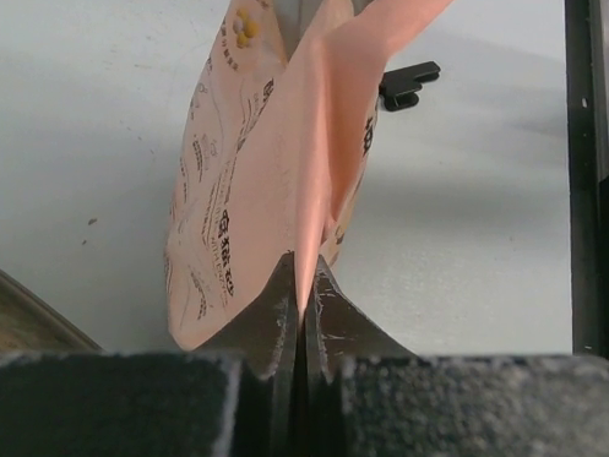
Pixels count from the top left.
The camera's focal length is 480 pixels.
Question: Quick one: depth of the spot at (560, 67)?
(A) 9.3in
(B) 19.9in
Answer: B

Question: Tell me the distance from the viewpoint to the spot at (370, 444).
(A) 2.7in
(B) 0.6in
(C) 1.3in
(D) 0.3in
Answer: C

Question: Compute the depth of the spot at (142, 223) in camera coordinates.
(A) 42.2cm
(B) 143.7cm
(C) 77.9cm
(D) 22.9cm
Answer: A

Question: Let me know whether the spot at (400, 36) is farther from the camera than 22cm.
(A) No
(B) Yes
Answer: A

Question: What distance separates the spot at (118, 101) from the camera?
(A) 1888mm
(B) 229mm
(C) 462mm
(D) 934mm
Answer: C

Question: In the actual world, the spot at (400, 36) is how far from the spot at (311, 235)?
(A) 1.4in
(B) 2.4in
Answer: B

